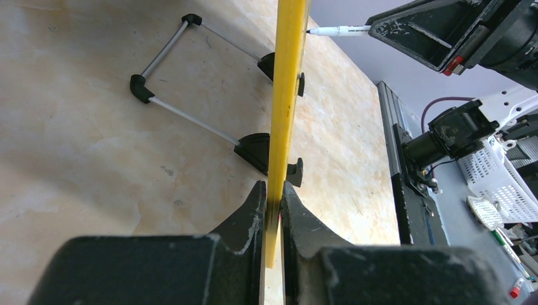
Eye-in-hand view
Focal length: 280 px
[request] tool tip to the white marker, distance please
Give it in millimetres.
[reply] 196
